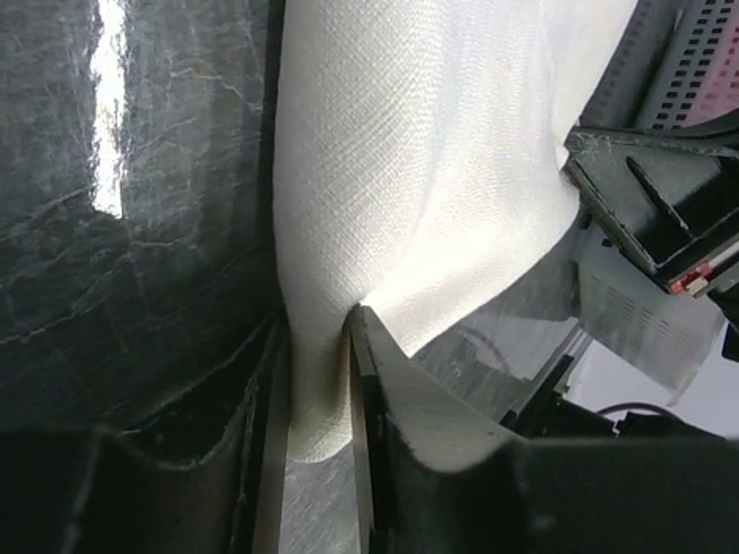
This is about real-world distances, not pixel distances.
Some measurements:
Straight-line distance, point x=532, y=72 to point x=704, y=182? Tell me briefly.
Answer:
About 13.5 centimetres apart.
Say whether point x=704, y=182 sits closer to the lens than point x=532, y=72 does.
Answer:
Nope.
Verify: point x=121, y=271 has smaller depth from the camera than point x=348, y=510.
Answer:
Yep.
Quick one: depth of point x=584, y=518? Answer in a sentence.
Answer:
I'd estimate 3.3 centimetres.
